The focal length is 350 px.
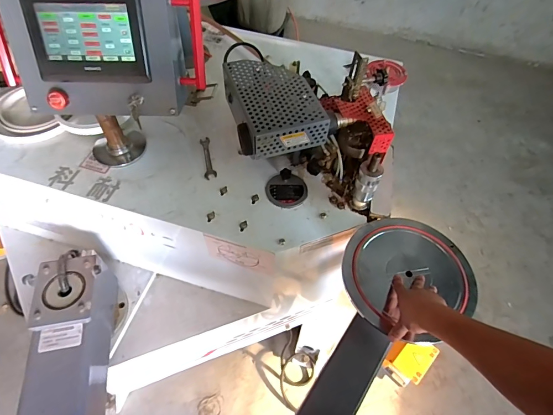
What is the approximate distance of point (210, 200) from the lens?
88.8 cm

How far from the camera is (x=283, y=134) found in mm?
730

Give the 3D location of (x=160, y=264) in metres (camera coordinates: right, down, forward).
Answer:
(-0.382, 0.188, 1.140)

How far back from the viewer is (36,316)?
0.889 m

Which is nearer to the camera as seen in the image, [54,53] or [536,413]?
[536,413]

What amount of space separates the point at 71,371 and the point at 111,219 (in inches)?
15.05

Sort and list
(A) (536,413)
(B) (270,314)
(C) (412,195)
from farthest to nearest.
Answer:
(C) (412,195), (B) (270,314), (A) (536,413)

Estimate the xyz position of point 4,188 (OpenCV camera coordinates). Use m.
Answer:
(-0.794, -0.054, 1.015)

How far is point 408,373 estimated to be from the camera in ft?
4.628

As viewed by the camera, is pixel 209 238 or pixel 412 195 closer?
pixel 209 238

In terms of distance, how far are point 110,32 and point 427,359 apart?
1516 mm

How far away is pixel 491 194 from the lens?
2.165 metres

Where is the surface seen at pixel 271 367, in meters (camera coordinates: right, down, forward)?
(-0.020, 0.682, 1.480)

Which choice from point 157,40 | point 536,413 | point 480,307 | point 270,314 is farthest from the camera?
point 480,307

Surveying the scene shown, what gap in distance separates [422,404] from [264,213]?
118.5 centimetres

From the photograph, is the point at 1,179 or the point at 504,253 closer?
the point at 1,179

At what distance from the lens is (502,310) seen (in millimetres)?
1769

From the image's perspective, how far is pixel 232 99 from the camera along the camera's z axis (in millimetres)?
840

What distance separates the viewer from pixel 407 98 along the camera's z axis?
8.713 ft

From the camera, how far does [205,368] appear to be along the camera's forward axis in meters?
1.446

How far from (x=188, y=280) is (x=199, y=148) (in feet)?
1.472

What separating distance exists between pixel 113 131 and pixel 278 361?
3.651ft

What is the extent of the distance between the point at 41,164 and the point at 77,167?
0.305 ft
